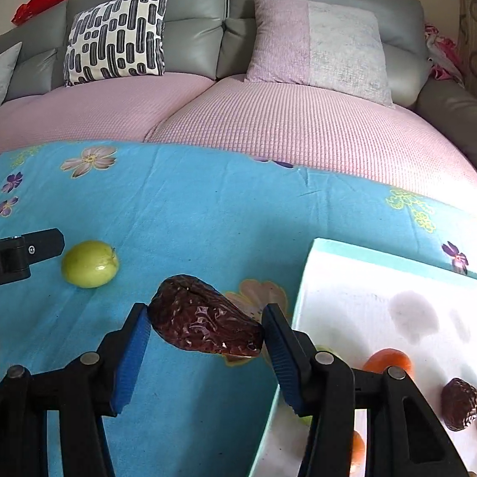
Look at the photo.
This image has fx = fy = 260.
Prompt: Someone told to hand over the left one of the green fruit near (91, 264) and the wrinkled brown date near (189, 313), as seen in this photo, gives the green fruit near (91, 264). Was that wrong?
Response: no

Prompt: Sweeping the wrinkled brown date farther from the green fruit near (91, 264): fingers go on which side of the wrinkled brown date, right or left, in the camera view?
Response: left

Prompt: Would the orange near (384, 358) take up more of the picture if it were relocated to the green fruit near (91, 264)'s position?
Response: no

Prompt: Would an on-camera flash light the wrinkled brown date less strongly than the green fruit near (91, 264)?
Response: no

